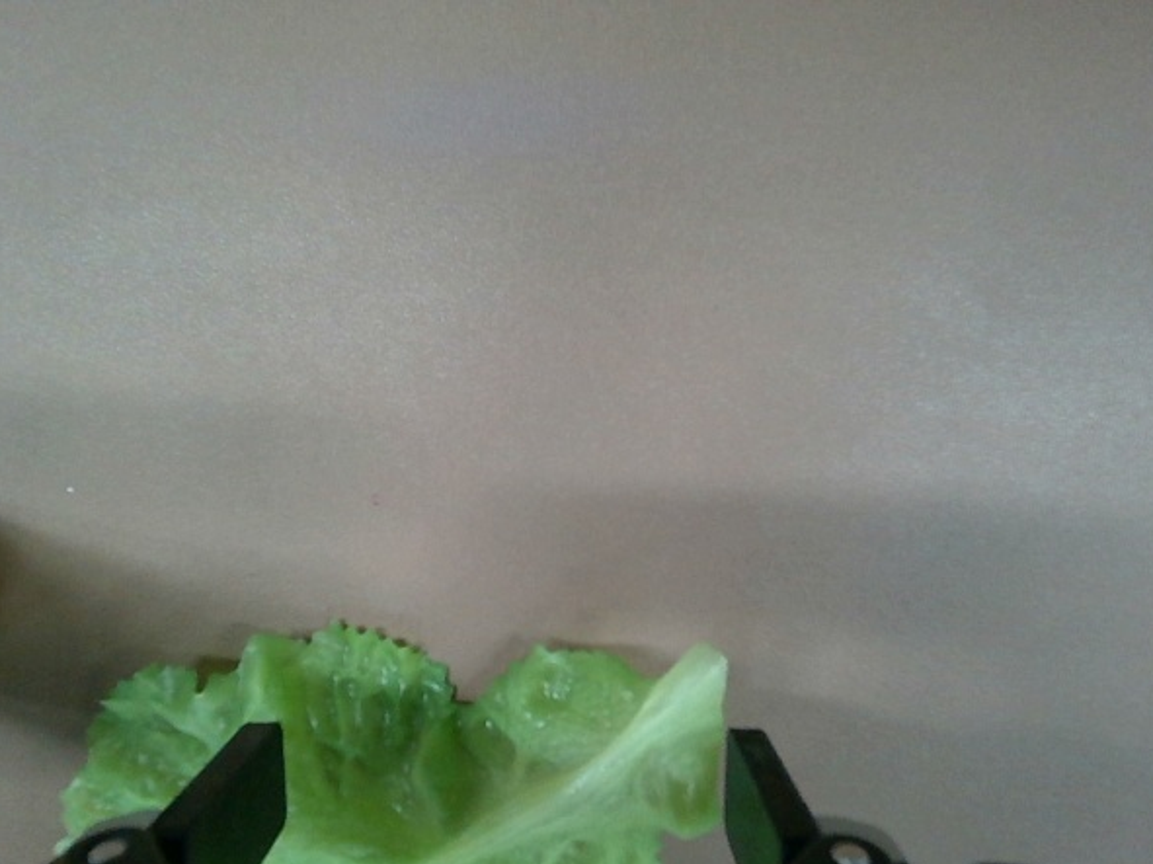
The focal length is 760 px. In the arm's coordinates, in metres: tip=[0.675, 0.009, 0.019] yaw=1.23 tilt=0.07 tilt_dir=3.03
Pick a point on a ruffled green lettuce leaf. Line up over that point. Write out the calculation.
Ruffled green lettuce leaf: at (441, 783)
Where the gripper would land: (513, 738)
Offset right in the picture: about -0.017 m
Offset up in the picture: about -0.011 m
Picture right, in the arm's axes = (cos(yaw), sin(yaw)) = (cos(1.23), sin(1.23)) = (0.334, 0.942)
Picture up, in the arm's axes = (-sin(yaw), cos(yaw)) = (-0.942, 0.334)
Move = offset right * picture right + offset up * picture up = -0.017 * (0.334, 0.942) + (-0.011) * (-0.942, 0.334) = (0.005, -0.020) m
Goal = tip + move = (0.675, 0.009) + (0.005, -0.020) = (0.680, -0.011) m
Length of the move = sqrt(0.005^2 + (-0.020)^2) = 0.021 m
Lined up before the move (within 0.02 m)? 0.021 >= 0.02, so no
